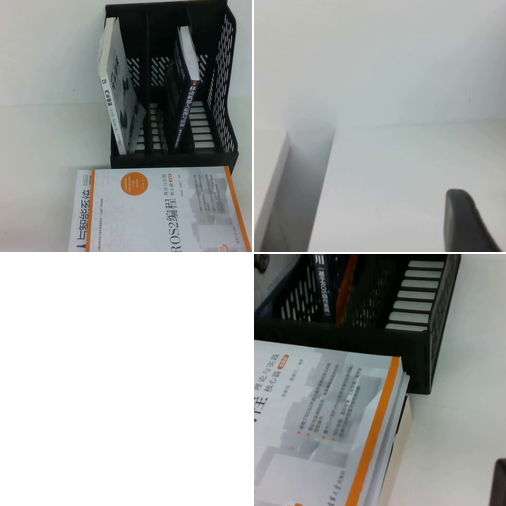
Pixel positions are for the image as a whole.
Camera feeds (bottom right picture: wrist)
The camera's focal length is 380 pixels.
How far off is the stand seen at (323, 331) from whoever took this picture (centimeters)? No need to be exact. 38 cm
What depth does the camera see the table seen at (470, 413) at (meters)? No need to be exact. 0.41 m
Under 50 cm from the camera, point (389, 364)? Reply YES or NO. YES
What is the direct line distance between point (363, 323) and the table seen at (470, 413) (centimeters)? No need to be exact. 16 cm
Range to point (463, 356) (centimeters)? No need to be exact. 46 cm
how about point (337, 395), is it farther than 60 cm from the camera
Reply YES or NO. NO
